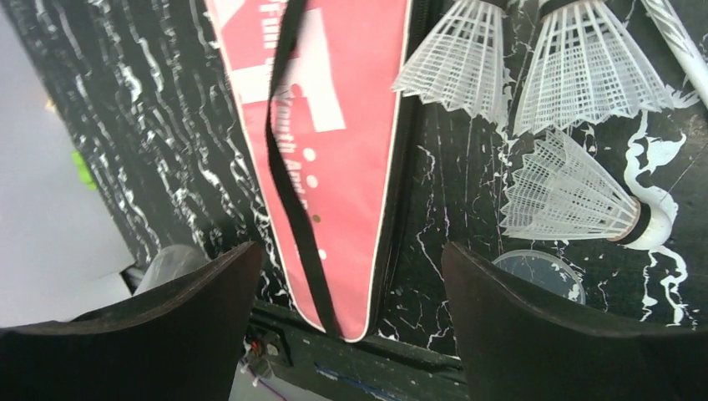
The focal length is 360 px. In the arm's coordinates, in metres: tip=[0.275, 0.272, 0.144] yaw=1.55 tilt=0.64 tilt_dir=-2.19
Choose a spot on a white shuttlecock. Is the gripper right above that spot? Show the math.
White shuttlecock: pixel (568, 204)
Going straight down, the gripper lands at: (453, 153)
Gap right in the picture ~ 0.075 m
Gap up in the picture ~ -0.016 m
Picture right, in the arm's axes = (cos(yaw), sin(yaw)) = (cos(1.55), sin(1.55)) = (0.021, 1.000)
Picture up, in the arm's axes = (-sin(yaw), cos(yaw)) = (-1.000, 0.021)
Move = gap right * picture right + gap up * picture up = 0.075 * (0.021, 1.000) + (-0.016) * (-1.000, 0.021) = (0.018, 0.075) m
Goal = tip + move = (0.275, 0.272) + (0.018, 0.075) = (0.293, 0.347) m
Length of the move = sqrt(0.018**2 + 0.075**2) = 0.077 m
Lined up (within 0.02 m)? 0.077 >= 0.02, so no
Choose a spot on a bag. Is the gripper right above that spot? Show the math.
Bag: pixel (337, 117)
Going straight down, the gripper lands at: (453, 153)
Gap right in the picture ~ -0.083 m
Gap up in the picture ~ 0.015 m
Picture right, in the arm's axes = (cos(yaw), sin(yaw)) = (cos(1.55), sin(1.55)) = (0.021, 1.000)
Picture up, in the arm's axes = (-sin(yaw), cos(yaw)) = (-1.000, 0.021)
Move = gap right * picture right + gap up * picture up = -0.083 * (0.021, 1.000) + 0.015 * (-1.000, 0.021) = (-0.017, -0.083) m
Goal = tip + move = (0.275, 0.272) + (-0.017, -0.083) = (0.258, 0.189) m
Length of the move = sqrt((-0.017)**2 + (-0.083)**2) = 0.085 m
Lined up (within 0.02 m)? 0.085 >= 0.02, so no
